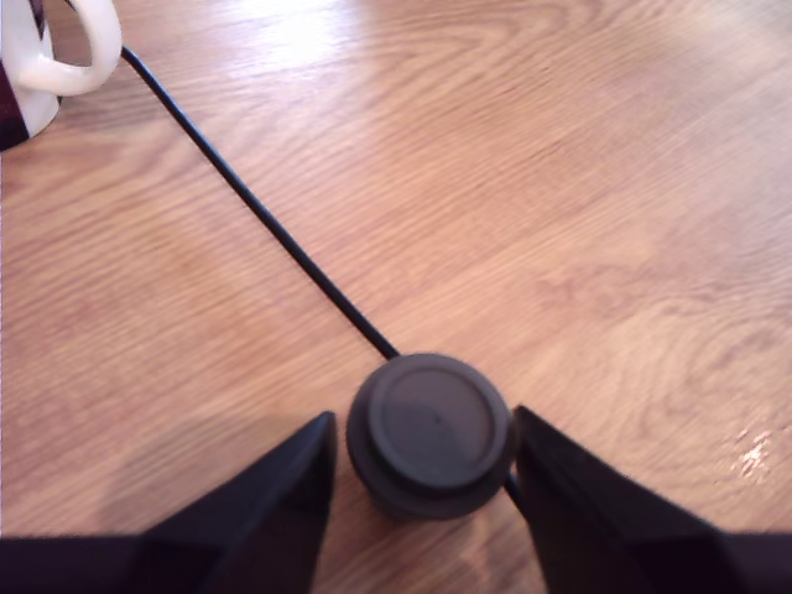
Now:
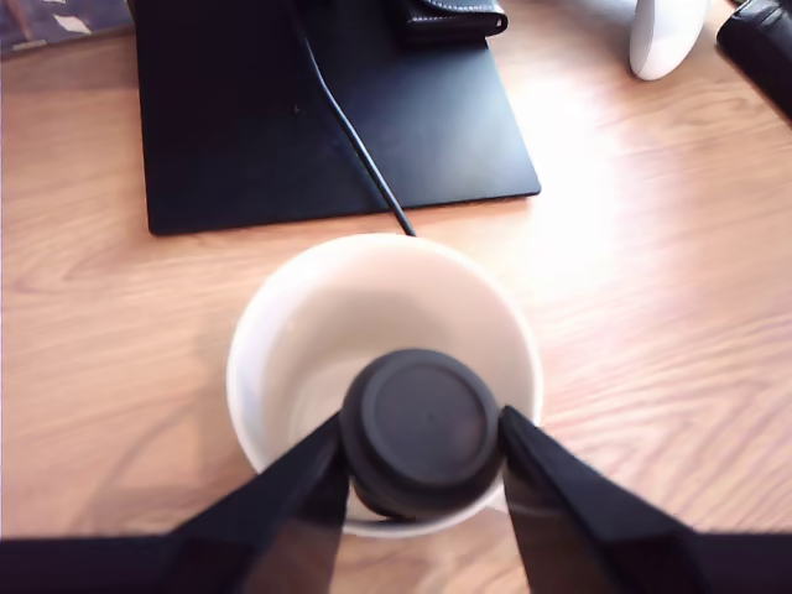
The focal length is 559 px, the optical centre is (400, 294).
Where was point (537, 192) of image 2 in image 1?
out of view
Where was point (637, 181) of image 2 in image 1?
out of view
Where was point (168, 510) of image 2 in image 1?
out of view
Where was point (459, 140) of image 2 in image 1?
out of view
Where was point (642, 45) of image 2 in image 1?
out of view
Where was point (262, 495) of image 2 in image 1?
on the gripper
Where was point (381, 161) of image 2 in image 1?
out of view
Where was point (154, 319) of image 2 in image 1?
out of view
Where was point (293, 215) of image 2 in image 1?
out of view
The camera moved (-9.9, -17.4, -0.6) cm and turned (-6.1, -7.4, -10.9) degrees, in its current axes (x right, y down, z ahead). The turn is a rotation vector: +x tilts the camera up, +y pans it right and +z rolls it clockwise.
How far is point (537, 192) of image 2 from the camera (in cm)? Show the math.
In image 1: out of view, so can't triangulate
Depth by eye ≈ 28.5 cm
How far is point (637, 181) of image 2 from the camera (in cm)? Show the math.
In image 1: out of view, so can't triangulate
Depth by eye ≈ 30.1 cm
